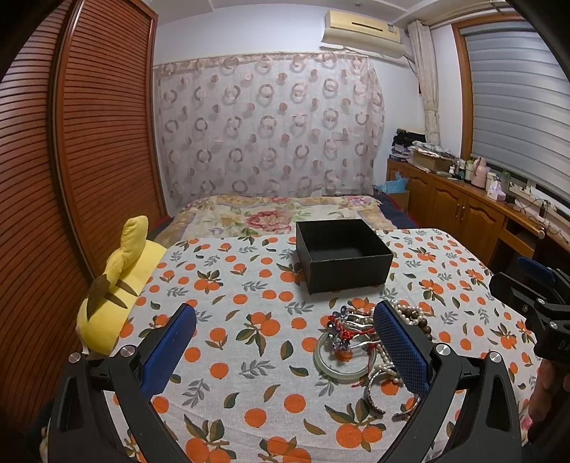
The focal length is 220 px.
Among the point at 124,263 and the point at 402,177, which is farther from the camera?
the point at 402,177

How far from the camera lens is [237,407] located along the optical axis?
6.49 inches

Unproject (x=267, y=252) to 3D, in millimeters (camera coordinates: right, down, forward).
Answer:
(-33, 18, 410)

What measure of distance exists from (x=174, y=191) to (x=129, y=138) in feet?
4.49

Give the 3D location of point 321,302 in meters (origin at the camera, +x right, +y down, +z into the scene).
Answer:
(0.051, 0.083, 0.295)

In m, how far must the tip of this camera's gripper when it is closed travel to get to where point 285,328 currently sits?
0.14

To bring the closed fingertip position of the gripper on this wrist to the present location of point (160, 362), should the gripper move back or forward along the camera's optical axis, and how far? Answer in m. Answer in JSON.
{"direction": "back", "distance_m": 0.065}

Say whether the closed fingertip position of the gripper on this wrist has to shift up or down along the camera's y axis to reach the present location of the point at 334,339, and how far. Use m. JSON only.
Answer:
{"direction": "down", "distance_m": 0.073}

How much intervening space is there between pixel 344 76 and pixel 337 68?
0.10 metres

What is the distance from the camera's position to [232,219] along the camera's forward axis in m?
1.23

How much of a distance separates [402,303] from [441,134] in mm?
2263

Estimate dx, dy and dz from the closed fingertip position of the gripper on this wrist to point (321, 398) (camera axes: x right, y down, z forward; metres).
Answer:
(0.036, 0.119, 0.044)

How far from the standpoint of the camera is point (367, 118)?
1.86 metres

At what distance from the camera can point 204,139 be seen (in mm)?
1868

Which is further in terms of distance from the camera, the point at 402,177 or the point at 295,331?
the point at 402,177

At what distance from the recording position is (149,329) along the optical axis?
24.1 cm

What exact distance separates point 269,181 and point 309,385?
83.27 inches

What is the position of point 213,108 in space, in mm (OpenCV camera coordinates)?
(-686, -1282, 1736)

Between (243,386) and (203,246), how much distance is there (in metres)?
0.31

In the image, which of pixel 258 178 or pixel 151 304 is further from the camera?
pixel 258 178

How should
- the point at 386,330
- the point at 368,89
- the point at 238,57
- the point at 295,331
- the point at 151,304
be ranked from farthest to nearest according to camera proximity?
the point at 368,89
the point at 238,57
the point at 151,304
the point at 295,331
the point at 386,330

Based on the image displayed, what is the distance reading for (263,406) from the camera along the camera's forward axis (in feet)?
0.55

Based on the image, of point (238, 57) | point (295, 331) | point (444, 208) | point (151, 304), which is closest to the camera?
point (295, 331)

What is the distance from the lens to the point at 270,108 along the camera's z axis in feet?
5.92

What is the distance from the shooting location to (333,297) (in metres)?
0.30

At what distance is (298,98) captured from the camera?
1774mm

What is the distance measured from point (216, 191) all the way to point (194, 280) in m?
1.98
